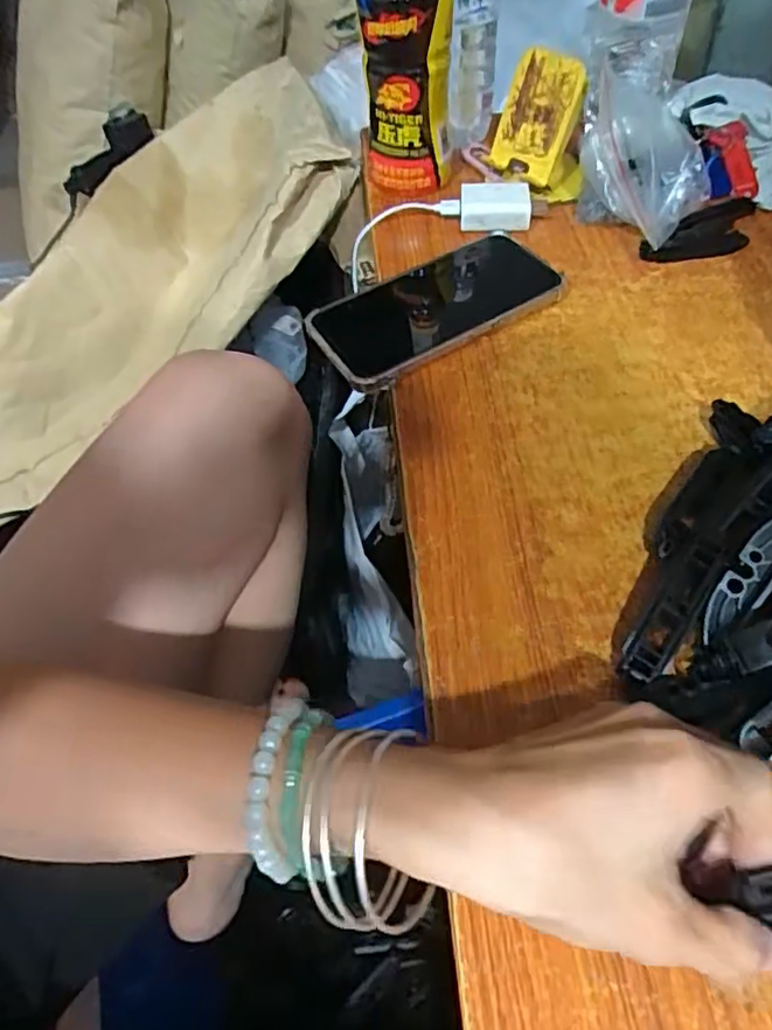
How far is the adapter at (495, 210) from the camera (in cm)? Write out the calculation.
Edges: (459, 207), (532, 207)
True span ~ 5.7 cm
Apparent span = 532 - 459 = 73 px
Focal length ~ 660 px
Depth = focal length * true span / apparent span = 660 * 5.7 / 73 = 51.5 cm
